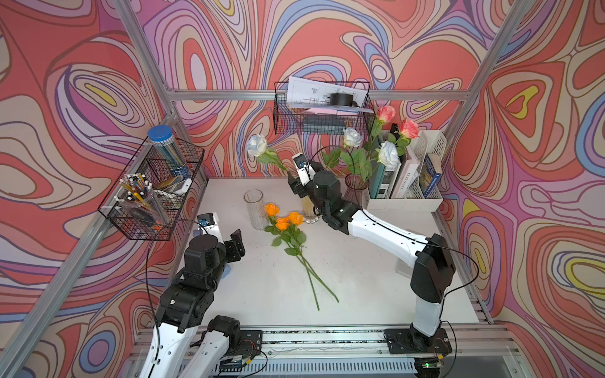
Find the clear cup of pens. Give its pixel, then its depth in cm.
(136, 194), 57.5 cm
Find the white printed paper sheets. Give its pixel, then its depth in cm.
(300, 91), 86.5 cm
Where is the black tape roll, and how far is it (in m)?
(341, 99), 0.835 m
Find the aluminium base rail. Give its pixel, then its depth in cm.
(284, 354), 73.4 cm
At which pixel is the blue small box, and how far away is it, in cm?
(429, 178), 103.0 cm
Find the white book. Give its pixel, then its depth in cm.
(410, 169), 91.4 cm
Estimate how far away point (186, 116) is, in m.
0.986
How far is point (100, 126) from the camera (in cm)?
62.7
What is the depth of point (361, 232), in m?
0.575
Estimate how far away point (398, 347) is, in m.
0.735
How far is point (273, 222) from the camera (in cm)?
103.2
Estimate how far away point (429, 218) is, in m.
1.069
